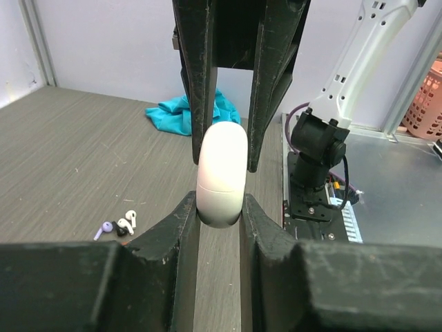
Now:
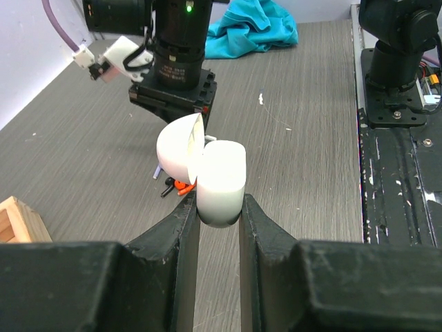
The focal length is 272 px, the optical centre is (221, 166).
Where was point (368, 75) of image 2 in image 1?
[292, 174]
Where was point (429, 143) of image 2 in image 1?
[332, 237]
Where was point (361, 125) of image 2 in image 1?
[285, 214]
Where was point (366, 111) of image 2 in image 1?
[289, 203]
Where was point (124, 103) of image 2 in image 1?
[71, 156]
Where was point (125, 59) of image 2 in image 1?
moved
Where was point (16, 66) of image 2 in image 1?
out of view
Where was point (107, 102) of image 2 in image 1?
[52, 151]
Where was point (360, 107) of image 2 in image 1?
[285, 199]
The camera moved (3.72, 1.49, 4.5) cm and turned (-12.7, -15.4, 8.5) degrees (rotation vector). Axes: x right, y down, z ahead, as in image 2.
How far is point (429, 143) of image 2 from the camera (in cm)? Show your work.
Match in image 1: (332, 237)
Lens distortion: small
Without the rotation = (332, 237) rotated by (12.7, 15.4, -8.5) degrees = (432, 156)
Shift in y = 156 − 143 = 13 px
Pixels from centre = 156 − 166 = -10 px
Depth = (focal length × move down − pixels from centre × move ahead) / shift = (272 × 1.49 − (-10) × 4.5) / 13 = (405.28 − (-45)) / 13 = 450.28 / 13 = 34.6 cm
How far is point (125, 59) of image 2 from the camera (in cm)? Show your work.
Match in image 1: it moved, so can't triangulate
Depth by eye ≈ 30.8 cm
